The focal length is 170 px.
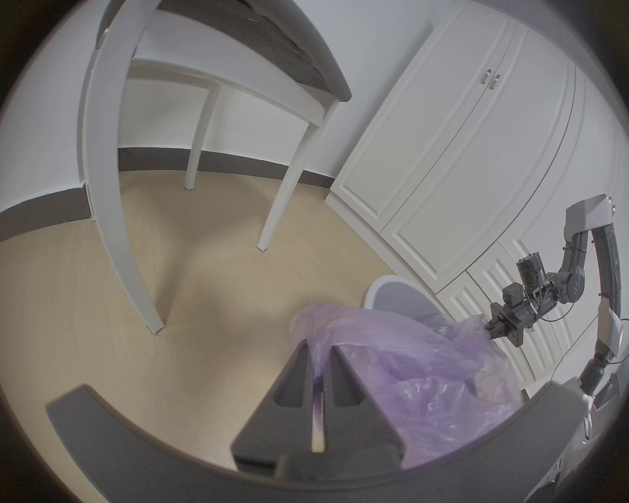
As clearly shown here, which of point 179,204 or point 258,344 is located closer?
point 258,344

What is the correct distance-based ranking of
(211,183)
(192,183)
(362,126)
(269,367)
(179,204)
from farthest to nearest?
(362,126) → (211,183) → (192,183) → (179,204) → (269,367)

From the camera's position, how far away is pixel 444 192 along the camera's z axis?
1.912ft

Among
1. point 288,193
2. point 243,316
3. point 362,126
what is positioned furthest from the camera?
point 362,126

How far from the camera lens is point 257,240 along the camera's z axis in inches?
19.85

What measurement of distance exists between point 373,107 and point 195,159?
1.118 m

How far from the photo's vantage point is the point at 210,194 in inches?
21.47

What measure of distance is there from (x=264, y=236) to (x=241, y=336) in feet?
0.863

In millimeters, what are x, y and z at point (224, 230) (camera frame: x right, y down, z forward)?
(-262, -66, 464)

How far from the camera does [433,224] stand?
63.8 cm

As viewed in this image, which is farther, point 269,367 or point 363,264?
point 363,264

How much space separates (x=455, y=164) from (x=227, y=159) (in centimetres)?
98.9

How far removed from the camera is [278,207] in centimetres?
40.2

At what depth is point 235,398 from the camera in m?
0.208

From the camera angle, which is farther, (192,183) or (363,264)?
(363,264)

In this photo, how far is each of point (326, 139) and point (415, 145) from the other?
1.713 feet

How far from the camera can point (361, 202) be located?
2.803ft

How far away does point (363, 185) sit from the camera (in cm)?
82.9

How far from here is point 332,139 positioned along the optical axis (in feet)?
3.058

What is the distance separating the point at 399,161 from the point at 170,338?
0.981 metres

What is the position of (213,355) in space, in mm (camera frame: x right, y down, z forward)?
(-174, 178, 241)

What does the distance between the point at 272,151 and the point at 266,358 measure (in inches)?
34.56

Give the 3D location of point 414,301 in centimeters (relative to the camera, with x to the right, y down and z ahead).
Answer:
(15.9, 7.7, 24.0)
